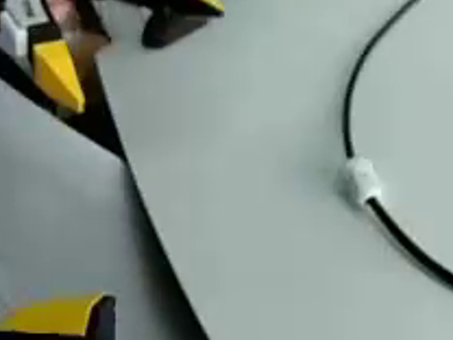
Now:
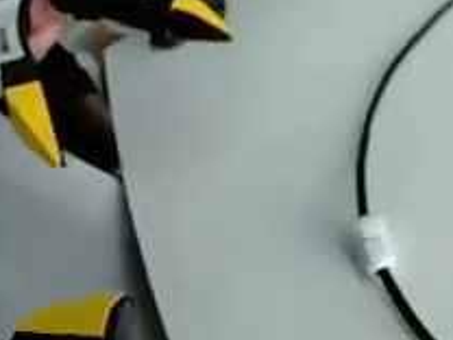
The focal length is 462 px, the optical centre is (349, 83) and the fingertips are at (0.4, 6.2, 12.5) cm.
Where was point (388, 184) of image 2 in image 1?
[371, 134]
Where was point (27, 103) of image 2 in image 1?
[54, 56]
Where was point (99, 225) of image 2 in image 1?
[105, 193]
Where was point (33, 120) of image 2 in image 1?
[61, 70]
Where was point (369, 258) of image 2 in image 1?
[359, 191]
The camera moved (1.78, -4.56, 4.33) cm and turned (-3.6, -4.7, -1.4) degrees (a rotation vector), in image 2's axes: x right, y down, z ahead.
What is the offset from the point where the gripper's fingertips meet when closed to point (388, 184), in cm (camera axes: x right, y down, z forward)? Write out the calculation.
Match in image 1: (371, 134)
Lens distortion: small
With the camera's turn undone = (371, 134) rotated by (3.6, 4.7, 1.4) degrees = (408, 106)
Disparity in y = 106 - 184 = -78 px
Pixels from centre = 106 - 83 = 23 px
Depth = (focal length · move down - pixels from centre · move ahead) / disparity = (462 · (-4.56) - 23 · 4.33) / (-78) = (-2106.72 - 99.59) / (-78) = -2206.31 / (-78) = 28.3 cm
Right of the camera ≈ 2.5 cm
Down from the camera ≈ 6.3 cm
From the fingertips = (right, down, depth) - fingertips = (2.5, 6.3, 28.3) - (0.4, 6.2, 12.5) = (2.1, 0.1, 15.8) cm
If I closed now, would that point be between the fingertips? no
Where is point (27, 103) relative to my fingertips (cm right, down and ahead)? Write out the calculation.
Match in image 1: (54, 56)
Lens distortion: too large to triangulate
Depth by eye ≈ 19.4 cm
Right of the camera ≈ -16.5 cm
Down from the camera ≈ 1.0 cm
From the fingertips = (right, down, depth) - fingertips = (-16.5, 1.0, 19.4) - (0.4, 6.2, 12.5) = (-16.9, -5.2, 6.9) cm
If I closed now, would that point be between the fingertips? no
